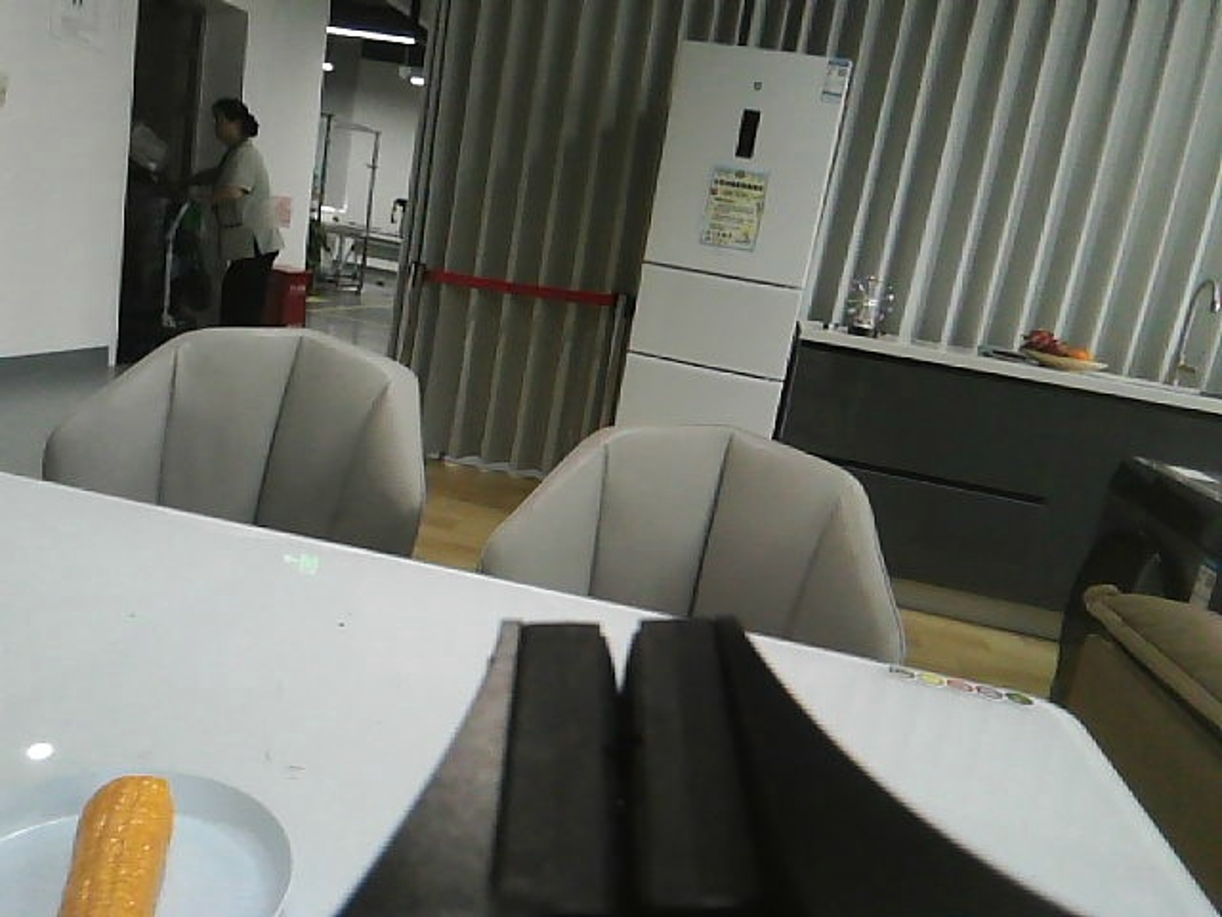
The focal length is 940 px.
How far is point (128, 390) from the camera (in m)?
1.229
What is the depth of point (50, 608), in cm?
77.0
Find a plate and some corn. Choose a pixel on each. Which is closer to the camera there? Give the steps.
Plate: pixel (231, 860), depth ≈ 52.3 cm
Corn: pixel (125, 826), depth ≈ 47.3 cm
Compare the depths: 47.3 < 52.3
Closer: corn
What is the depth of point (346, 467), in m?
1.247
